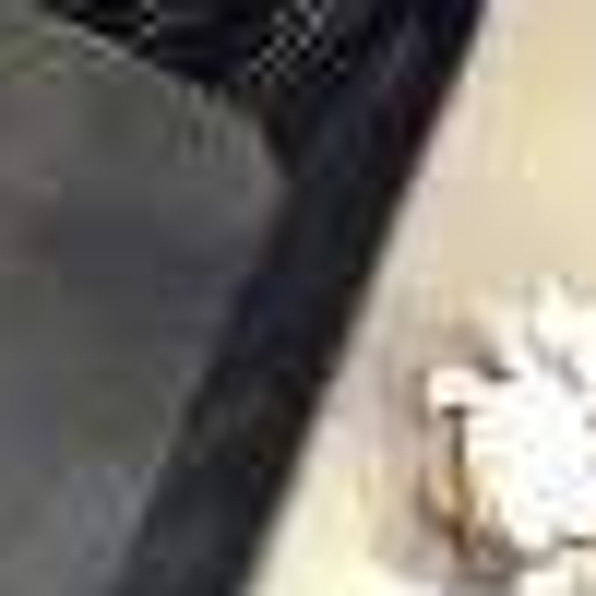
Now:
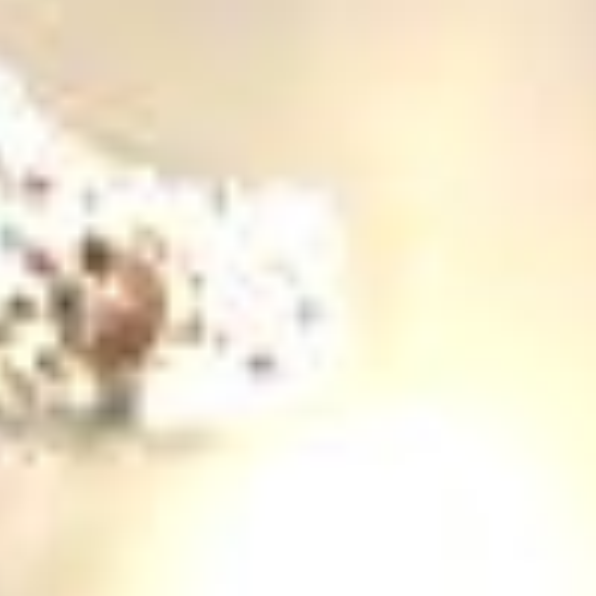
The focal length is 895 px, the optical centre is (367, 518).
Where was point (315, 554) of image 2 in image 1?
out of view
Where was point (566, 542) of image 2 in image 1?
out of view
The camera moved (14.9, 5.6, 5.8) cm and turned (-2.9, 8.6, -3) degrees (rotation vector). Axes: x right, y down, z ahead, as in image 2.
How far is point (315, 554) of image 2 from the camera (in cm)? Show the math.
In image 1: out of view, so can't triangulate
Estimated depth: about 39.7 cm
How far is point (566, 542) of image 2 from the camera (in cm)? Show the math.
In image 1: out of view, so can't triangulate
Estimated depth: about 48.6 cm
